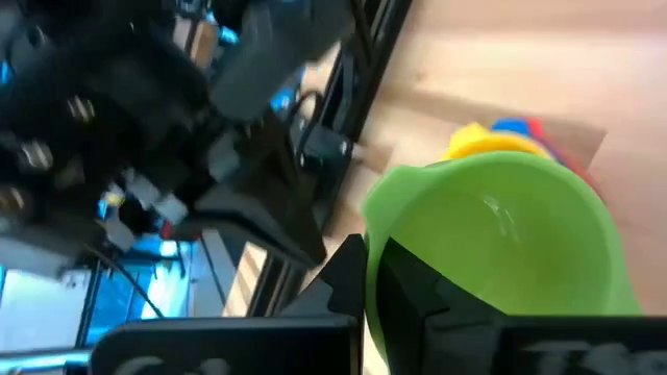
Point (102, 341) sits 4 cm from the camera.
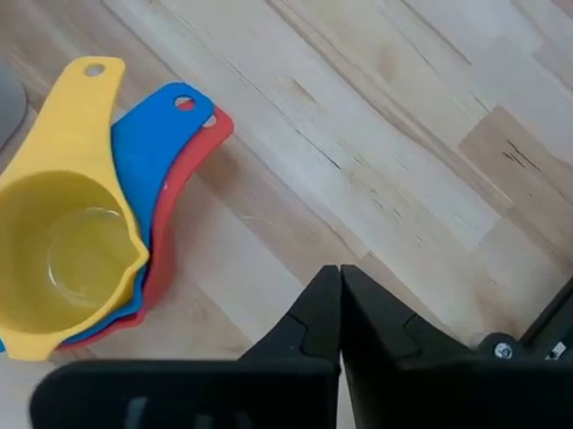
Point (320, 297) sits 8 cm from the camera.
